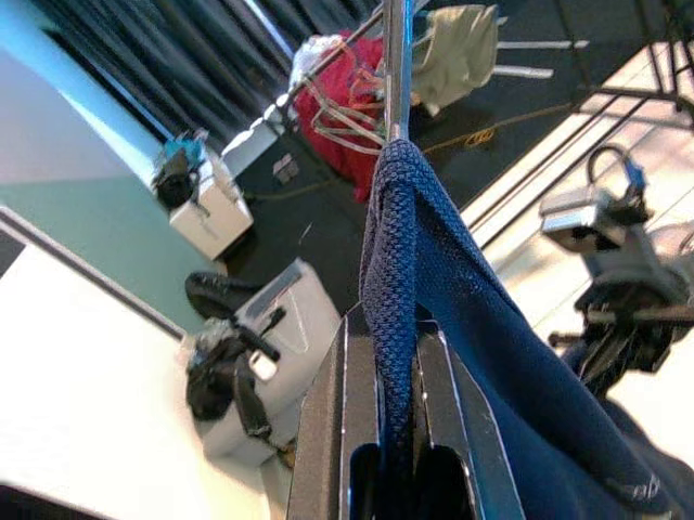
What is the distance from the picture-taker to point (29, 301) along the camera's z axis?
1080 millimetres

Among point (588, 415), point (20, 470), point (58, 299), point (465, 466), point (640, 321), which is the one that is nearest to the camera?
point (465, 466)

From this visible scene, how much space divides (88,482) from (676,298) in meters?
1.022

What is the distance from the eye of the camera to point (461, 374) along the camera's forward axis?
0.242 feet

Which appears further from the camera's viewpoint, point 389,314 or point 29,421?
point 29,421

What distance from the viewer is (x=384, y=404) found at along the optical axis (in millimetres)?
72

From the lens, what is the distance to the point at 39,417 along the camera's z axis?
883 mm

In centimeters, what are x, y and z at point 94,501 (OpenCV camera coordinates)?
(-49.7, 47.4, 84.9)

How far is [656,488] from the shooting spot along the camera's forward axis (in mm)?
155

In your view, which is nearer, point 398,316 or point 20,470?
point 398,316

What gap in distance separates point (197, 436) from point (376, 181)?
1299 mm

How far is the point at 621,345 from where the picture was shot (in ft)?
1.060

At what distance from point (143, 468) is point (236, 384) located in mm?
289

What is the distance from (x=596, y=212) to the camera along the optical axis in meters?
0.294

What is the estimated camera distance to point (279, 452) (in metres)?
1.202

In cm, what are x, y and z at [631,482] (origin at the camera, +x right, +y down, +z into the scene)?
(8.9, 7.1, 13.7)
